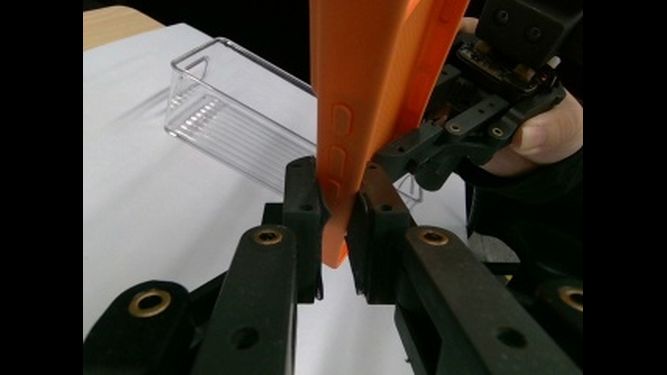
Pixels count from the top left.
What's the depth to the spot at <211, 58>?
Depth: 18.2 in.
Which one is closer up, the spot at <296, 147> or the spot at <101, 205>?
That would be the spot at <101, 205>.
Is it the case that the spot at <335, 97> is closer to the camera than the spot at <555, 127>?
yes
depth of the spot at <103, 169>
It's roughly 10.6 in from the lens.
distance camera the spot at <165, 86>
Maybe 14.8 in.
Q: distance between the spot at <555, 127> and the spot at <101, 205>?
I get 12.2 in.
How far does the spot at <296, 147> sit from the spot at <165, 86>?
Around 6.5 in.
